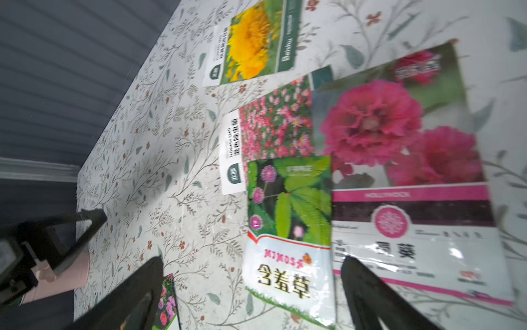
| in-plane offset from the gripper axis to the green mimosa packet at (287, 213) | 4 centimeters right, 6 centimeters down |
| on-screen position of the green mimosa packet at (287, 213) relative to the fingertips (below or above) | above |
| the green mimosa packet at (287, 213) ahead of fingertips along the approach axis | 10 centimeters |
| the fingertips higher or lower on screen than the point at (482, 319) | higher |
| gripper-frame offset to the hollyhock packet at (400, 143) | 13 centimeters right, 3 centimeters up, 9 centimeters forward |
